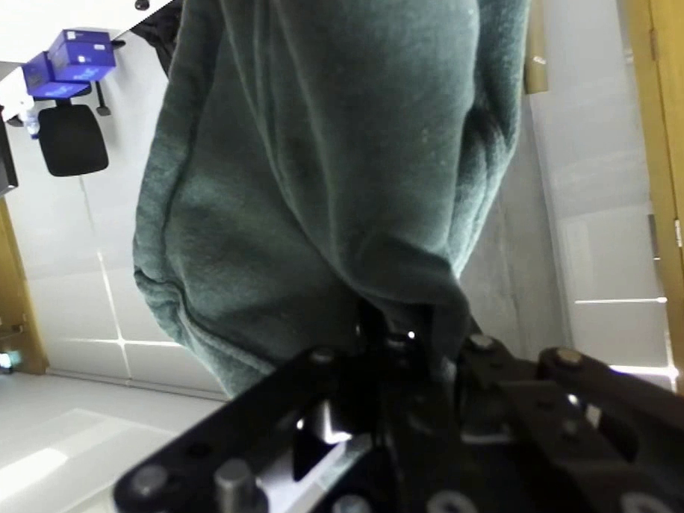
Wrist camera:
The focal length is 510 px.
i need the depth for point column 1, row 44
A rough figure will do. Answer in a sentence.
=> Point column 1, row 44 appears at a camera distance of 1.7 m.
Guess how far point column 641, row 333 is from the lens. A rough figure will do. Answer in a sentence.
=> By my estimate, point column 641, row 333 is 2.1 m from the camera.
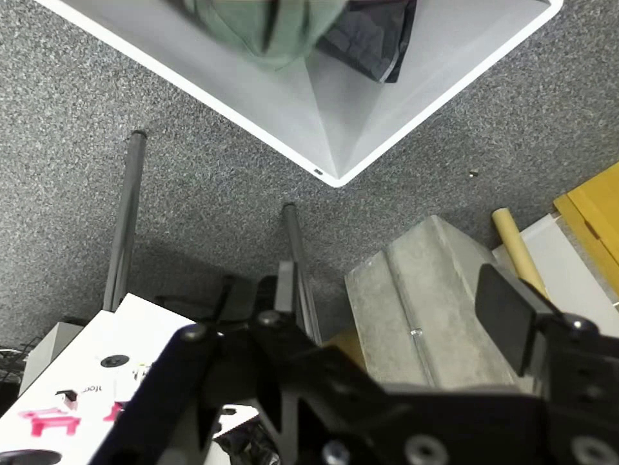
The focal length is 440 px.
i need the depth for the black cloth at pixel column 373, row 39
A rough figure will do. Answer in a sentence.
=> The black cloth at pixel column 373, row 39 appears at a camera distance of 0.7 m.
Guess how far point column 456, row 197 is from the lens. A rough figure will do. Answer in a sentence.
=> By my estimate, point column 456, row 197 is 2.0 m from the camera.
